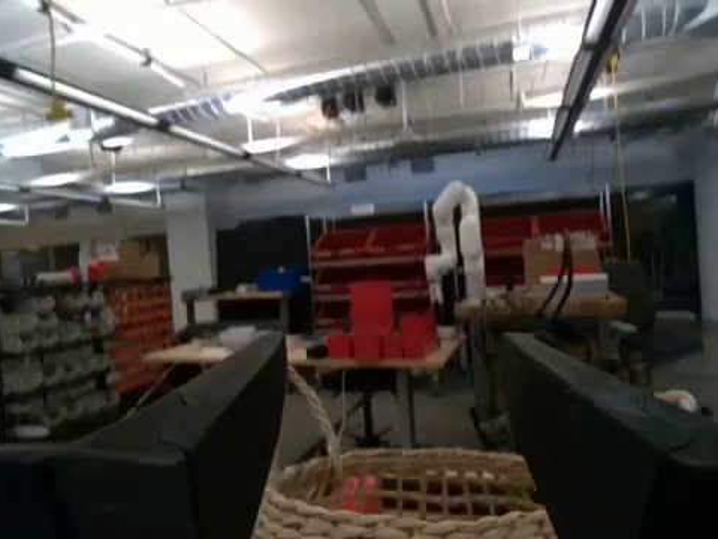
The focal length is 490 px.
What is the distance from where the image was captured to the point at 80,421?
3.966 meters

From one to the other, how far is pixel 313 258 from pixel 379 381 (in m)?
2.441

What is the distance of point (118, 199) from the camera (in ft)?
18.117

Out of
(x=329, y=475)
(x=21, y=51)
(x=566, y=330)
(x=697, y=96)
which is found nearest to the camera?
(x=329, y=475)

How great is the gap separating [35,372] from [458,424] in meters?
3.324

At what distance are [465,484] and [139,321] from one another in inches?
194.90

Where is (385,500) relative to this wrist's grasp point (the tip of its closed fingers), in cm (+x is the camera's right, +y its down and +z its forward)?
(1.7, 21.8, 38.6)

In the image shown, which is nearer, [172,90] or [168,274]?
[172,90]

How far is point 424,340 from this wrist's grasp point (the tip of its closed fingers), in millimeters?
2378

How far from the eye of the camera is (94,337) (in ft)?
14.124

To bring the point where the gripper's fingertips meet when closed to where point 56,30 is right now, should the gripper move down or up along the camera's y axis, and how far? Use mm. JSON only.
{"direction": "up", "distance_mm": 1778}

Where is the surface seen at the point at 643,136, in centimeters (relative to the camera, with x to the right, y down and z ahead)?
(302.4, -140.5, 511.7)

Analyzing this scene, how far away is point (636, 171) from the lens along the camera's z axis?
5.091 metres

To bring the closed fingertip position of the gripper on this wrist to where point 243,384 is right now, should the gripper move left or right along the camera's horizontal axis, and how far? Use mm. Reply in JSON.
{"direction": "left", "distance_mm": 28}

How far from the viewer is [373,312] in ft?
8.163

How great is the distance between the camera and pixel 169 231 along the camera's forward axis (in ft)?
18.455

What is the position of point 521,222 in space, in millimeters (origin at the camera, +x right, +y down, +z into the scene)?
(1586, -460, 4738)

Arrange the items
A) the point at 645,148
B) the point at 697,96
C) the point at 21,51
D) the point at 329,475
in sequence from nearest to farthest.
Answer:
1. the point at 329,475
2. the point at 21,51
3. the point at 697,96
4. the point at 645,148

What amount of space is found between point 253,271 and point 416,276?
6.090 feet

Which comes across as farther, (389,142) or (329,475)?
(389,142)

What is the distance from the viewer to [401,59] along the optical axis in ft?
12.737

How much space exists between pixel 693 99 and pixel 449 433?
3.794 m

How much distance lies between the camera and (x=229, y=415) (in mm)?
69

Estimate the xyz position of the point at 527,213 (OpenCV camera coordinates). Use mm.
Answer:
(1696, -565, 4886)

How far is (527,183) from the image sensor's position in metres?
5.267

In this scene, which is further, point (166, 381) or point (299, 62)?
point (166, 381)

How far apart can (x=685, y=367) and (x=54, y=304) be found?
5.562 meters
